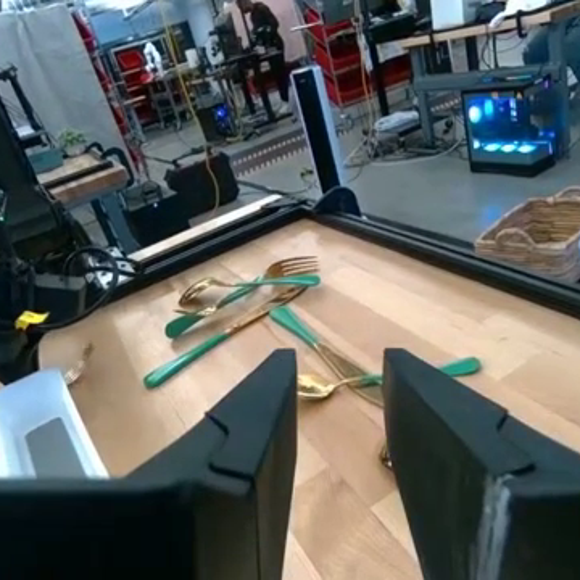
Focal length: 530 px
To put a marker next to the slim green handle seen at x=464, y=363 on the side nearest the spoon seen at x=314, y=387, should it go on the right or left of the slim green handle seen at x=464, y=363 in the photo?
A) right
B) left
B
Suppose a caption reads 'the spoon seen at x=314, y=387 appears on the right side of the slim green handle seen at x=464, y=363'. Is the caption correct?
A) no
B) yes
A
